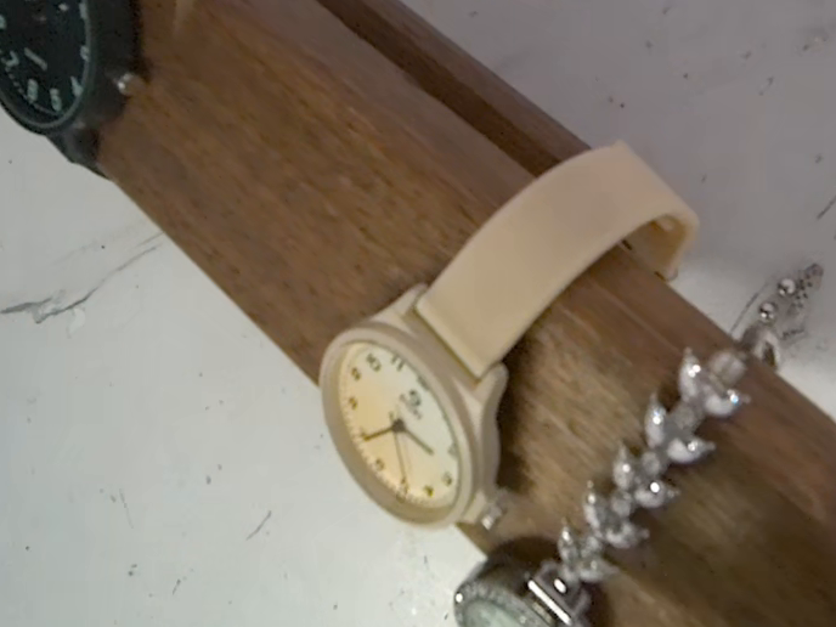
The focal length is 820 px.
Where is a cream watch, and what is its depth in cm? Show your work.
Position in the image: (410, 377)
Endpoints: (358, 482), (656, 175)
Span in pixels = √((656 − 358)² + (482 − 175)²) = 428 px
Real span ≈ 6.5 cm
Distance = focal length × real span ÷ span in pixels = 820 × 6.5 ÷ 428 = 12.5 cm
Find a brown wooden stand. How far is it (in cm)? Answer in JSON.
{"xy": [312, 139], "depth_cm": 13.4}
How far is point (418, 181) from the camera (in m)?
0.125
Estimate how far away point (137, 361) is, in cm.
26.5
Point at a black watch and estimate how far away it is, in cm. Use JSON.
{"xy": [54, 17], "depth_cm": 14.4}
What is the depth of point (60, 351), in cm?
27.9
